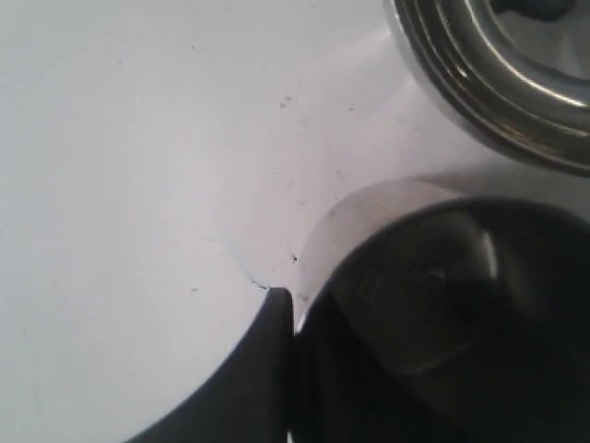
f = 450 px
- more remote of the spot at (x=194, y=419) and the spot at (x=138, y=344): The spot at (x=138, y=344).
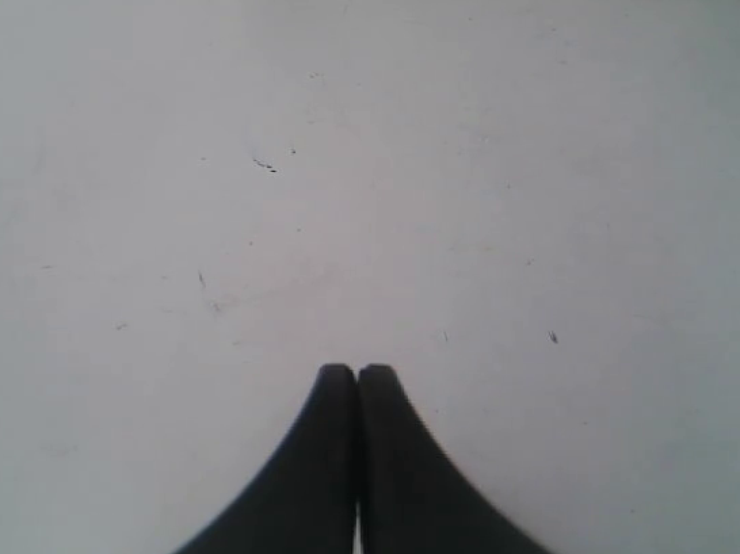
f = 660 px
- more remote of the spot at (x=330, y=354) and the spot at (x=61, y=69): The spot at (x=61, y=69).
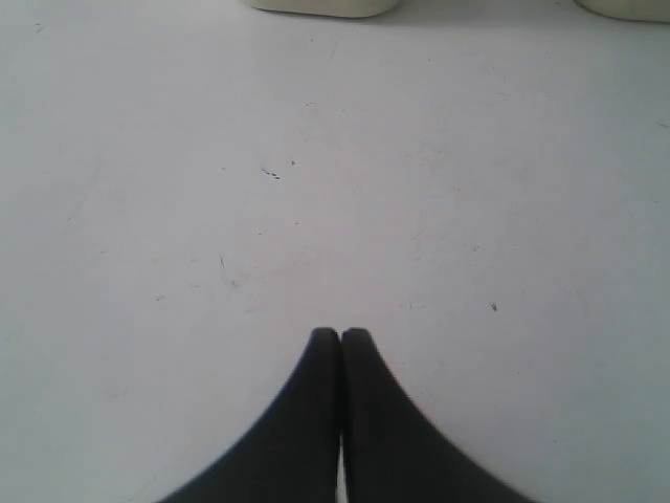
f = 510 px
- more remote of the spot at (x=108, y=258) and the spot at (x=388, y=90): The spot at (x=388, y=90).
